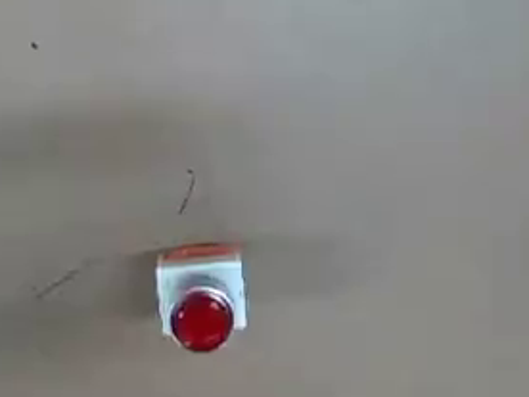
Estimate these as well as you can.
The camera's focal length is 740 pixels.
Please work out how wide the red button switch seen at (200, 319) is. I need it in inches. Probably around 0.9 inches.
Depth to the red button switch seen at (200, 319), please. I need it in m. 0.287 metres, roughly.
